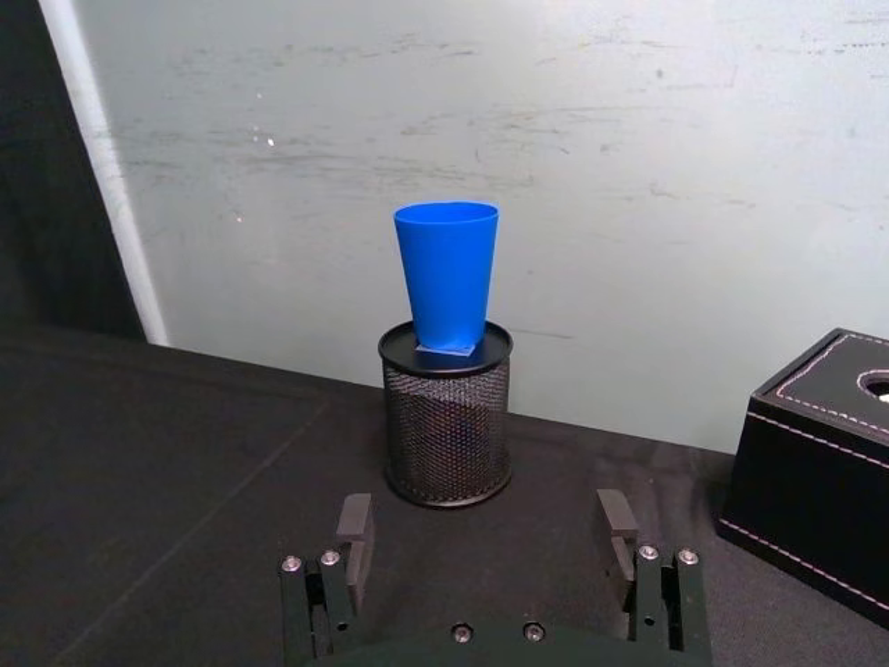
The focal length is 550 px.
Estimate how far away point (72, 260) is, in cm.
83.0
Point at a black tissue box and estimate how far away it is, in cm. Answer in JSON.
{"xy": [820, 471], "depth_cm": 26.2}
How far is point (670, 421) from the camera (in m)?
0.677
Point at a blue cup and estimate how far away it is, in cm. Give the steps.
Pixel: (447, 270)
Opposite edges: (406, 278), (491, 278)
Size in pixels = 491 − 406 = 85 px
Physical size ≈ 5.0 cm
Depth = focal length × physical size / size in pixels = 550 × 5.0 / 85 = 32.4 cm
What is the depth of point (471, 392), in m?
0.313
